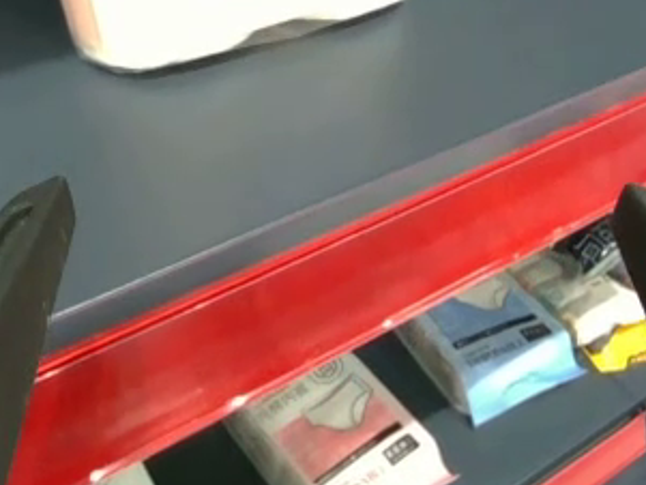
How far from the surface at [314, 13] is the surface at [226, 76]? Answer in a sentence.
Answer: It's about 5.0 centimeters.
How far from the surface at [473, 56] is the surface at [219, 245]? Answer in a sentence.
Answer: It's about 15.0 centimeters.
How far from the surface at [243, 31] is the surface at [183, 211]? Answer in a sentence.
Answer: It's about 10.0 centimeters.
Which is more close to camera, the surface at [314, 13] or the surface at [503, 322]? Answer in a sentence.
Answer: It looks like the surface at [314, 13] is nearer.
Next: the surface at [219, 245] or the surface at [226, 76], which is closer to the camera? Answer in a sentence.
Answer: It looks like the surface at [219, 245] is nearer.
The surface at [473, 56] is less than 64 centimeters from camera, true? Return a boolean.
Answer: true
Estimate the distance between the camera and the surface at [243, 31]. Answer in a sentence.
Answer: I'd say 29.0 centimeters.
